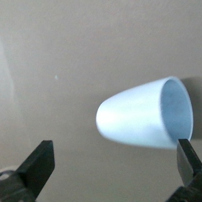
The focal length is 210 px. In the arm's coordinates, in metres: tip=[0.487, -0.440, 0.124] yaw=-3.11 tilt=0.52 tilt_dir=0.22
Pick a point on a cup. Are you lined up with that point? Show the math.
Cup: pixel (144, 113)
Going straight down, the gripper lands at: (146, 126)
Offset right in the picture ≈ -0.003 m
Offset up in the picture ≈ 0.012 m
Picture right, in the arm's axes = (cos(yaw), sin(yaw)) = (cos(-3.11), sin(-3.11)) = (-1.000, -0.032)
Picture up, in the arm's axes = (-sin(yaw), cos(yaw)) = (0.032, -1.000)
Move = offset right × picture right + offset up × picture up = -0.003 × (-1.000, -0.032) + 0.012 × (0.032, -1.000) = (0.003, -0.012) m
Goal = tip + move = (0.487, -0.440) + (0.003, -0.012) = (0.490, -0.452) m
Length of the move = √(0.003² + (-0.012)²) = 0.012 m
Lined up (within 0.02 m)? 0.012 < 0.02, so yes
